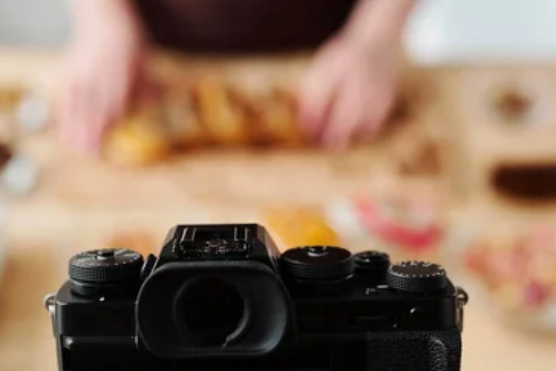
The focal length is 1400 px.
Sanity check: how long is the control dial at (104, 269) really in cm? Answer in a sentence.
The overall length of the control dial at (104, 269) works out to 2.4 cm.

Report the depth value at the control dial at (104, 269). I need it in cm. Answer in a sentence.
Seen from the camera, the control dial at (104, 269) lies at a depth of 44.1 cm.

